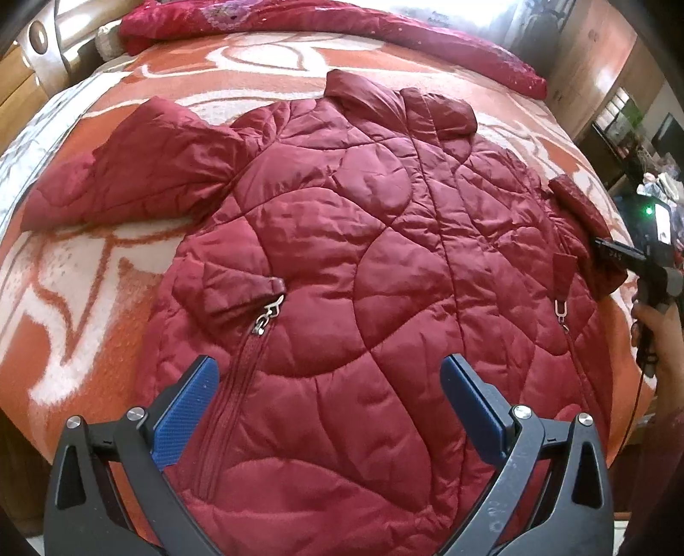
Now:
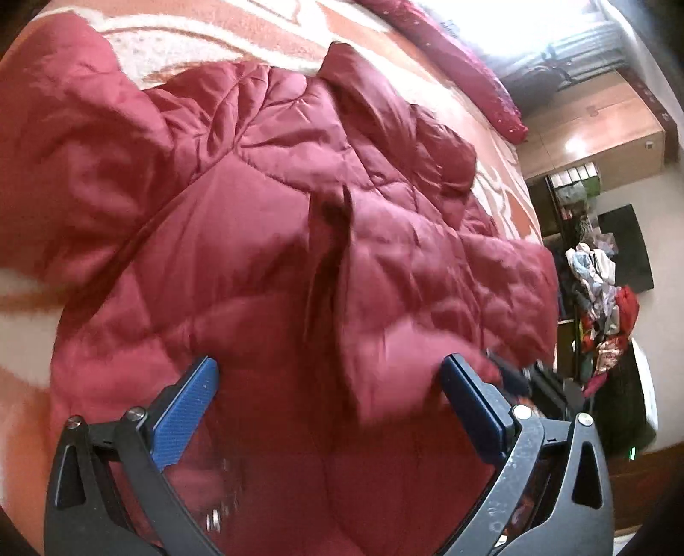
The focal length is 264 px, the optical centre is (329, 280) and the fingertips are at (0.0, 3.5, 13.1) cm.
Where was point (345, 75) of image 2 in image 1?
[339, 89]
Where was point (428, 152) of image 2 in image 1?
[418, 114]
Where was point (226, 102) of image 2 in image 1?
[268, 122]
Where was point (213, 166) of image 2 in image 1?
[267, 148]
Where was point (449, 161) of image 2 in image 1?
[439, 114]
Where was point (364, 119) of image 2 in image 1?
[359, 109]
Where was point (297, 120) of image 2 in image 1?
[312, 120]
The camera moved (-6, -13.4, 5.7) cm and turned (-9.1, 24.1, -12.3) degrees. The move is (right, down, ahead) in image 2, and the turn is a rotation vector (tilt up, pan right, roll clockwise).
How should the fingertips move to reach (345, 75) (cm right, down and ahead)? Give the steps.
In image 1: (339, 89)
Lens distortion: too large to triangulate
Depth by eye: about 20.1 cm
Right of the camera: about 1.6 cm
Down from the camera: about -19.9 cm
Offset = (right, down, depth) - fingertips = (1.6, -19.9, 20.1) - (0.0, 3.5, 13.1) = (1.6, -23.4, 7.0) cm
Between the fingers? no
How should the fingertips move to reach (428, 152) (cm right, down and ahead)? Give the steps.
In image 1: (418, 114)
Lens distortion: too large to triangulate
Depth by eye: about 24.6 cm
Right of the camera: about 10.7 cm
Down from the camera: about -13.7 cm
Offset = (right, down, depth) - fingertips = (10.7, -13.7, 24.6) - (0.0, 3.5, 13.1) = (10.7, -17.2, 11.5) cm
Between the fingers? no
